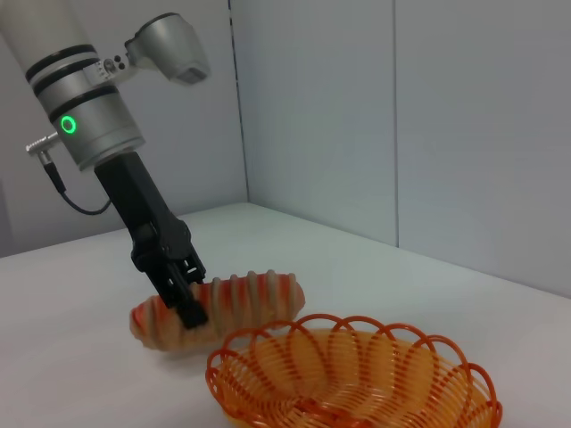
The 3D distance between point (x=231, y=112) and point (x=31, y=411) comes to 70.4 cm.
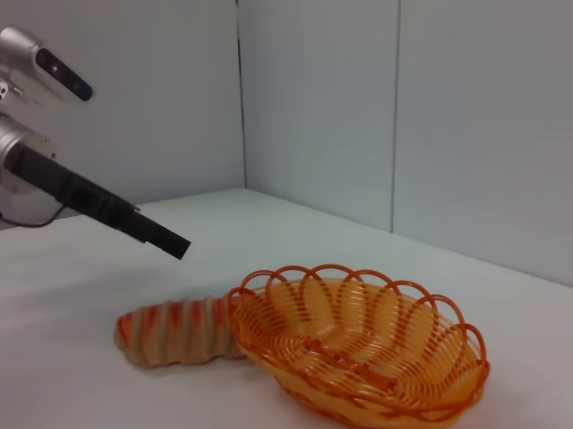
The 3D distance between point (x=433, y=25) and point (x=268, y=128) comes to 41.7 cm.
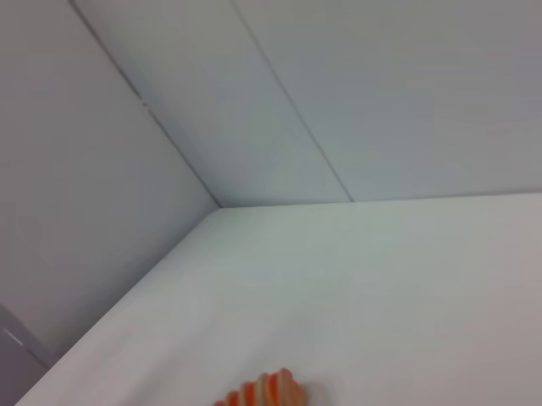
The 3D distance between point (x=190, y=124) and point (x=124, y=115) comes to 15.8 cm.
